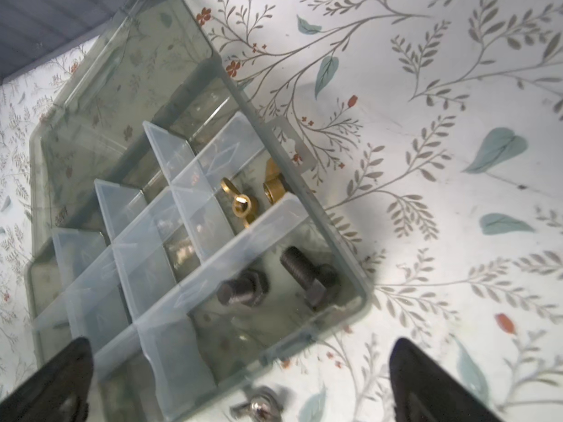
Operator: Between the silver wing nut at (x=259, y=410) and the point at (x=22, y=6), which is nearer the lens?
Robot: the silver wing nut at (x=259, y=410)
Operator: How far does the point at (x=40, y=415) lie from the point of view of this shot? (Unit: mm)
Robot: 69 mm
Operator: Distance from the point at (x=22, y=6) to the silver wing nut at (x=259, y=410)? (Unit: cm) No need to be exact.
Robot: 55 cm
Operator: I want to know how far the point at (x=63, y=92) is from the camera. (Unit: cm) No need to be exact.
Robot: 38 cm
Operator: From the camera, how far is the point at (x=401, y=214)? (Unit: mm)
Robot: 207 mm
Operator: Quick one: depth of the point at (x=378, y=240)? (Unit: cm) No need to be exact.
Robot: 21 cm
